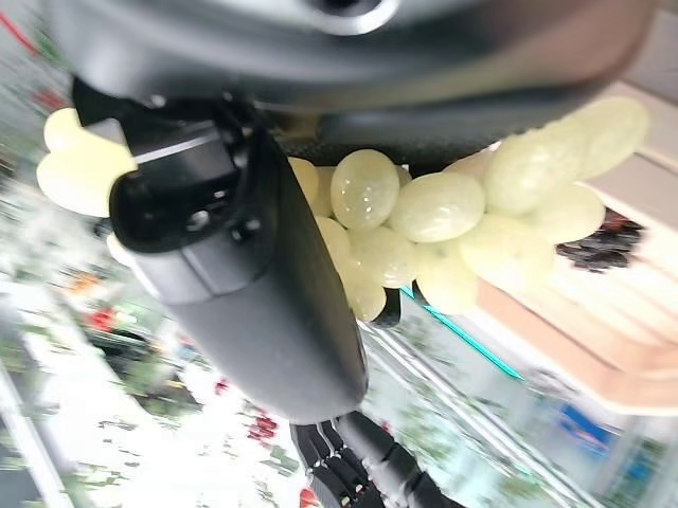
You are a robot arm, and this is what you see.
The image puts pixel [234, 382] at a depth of 7.6 centimetres.
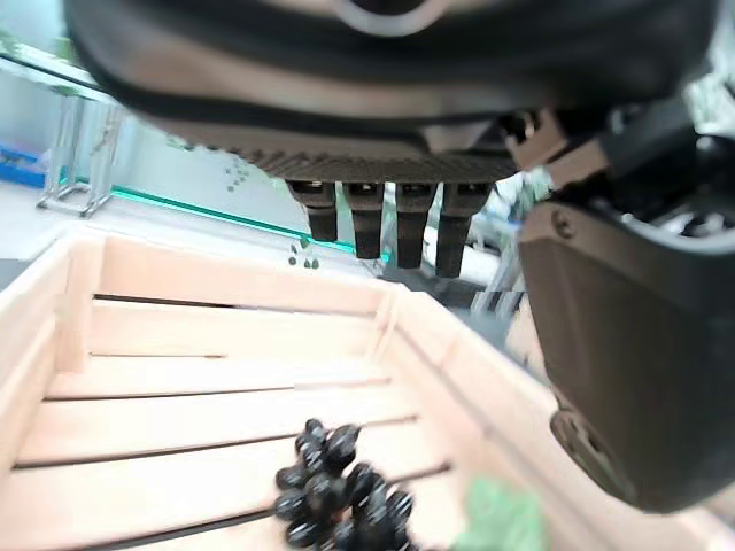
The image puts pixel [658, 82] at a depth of 4.6 centimetres.
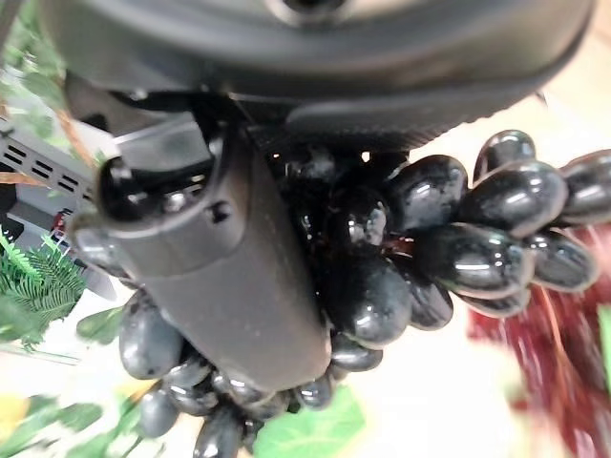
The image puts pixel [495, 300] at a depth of 8.8 centimetres.
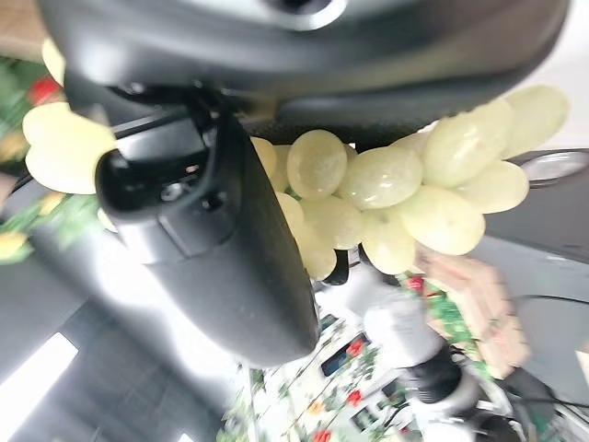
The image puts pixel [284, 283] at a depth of 7.3 centimetres.
